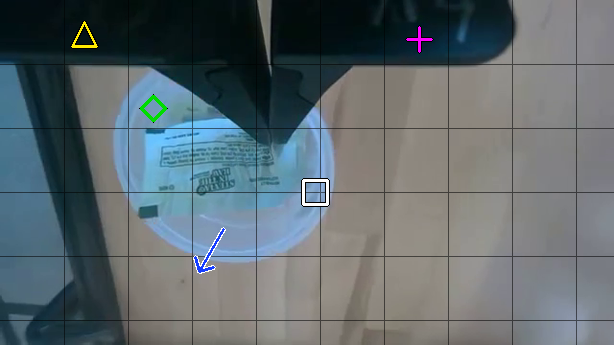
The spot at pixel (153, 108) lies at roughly 14 cm from the camera.
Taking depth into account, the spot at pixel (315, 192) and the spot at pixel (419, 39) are 12 cm apart.
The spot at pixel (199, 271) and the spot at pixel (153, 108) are 18 cm apart.
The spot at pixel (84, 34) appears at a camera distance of 3 cm.
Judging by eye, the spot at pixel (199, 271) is 28 cm from the camera.
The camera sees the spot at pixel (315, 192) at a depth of 16 cm.
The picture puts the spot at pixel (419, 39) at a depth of 3 cm.
